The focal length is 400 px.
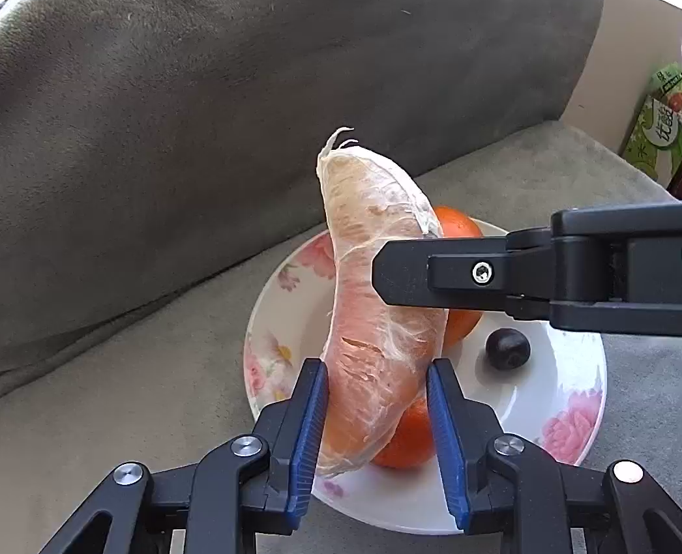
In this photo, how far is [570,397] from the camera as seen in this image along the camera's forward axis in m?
0.166

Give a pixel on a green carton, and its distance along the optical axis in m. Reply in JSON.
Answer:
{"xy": [665, 122], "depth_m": 0.501}

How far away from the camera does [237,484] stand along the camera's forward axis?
6.7cm

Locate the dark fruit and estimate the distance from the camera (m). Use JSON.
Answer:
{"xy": [505, 348], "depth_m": 0.188}

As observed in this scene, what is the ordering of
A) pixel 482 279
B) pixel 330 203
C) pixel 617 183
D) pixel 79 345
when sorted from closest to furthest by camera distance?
pixel 482 279 → pixel 330 203 → pixel 79 345 → pixel 617 183

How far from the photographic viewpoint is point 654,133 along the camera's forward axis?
0.533m

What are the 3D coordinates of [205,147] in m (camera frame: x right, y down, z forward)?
(-0.068, -0.063, 0.183)

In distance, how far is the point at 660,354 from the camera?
19.4 cm

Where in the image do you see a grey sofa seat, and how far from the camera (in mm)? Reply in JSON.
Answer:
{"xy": [59, 453], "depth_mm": 170}

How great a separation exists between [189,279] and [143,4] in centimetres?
16.2

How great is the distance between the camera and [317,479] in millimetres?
146

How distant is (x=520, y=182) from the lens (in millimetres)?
307

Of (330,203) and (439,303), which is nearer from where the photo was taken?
(439,303)

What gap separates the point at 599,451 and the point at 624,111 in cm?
62.9

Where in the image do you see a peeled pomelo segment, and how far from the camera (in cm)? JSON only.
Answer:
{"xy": [370, 291], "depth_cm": 11.6}

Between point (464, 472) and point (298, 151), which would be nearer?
point (464, 472)

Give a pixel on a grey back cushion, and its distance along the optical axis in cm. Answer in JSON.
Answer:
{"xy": [190, 126], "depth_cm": 16.8}

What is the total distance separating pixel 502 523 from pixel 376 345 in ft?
0.203

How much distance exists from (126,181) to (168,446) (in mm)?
131

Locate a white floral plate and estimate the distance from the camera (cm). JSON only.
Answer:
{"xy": [566, 407], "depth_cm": 16.3}

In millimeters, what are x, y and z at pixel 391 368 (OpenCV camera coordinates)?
(14, 26, 112)

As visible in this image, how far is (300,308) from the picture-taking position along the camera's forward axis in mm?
207

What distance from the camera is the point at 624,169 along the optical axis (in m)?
0.320
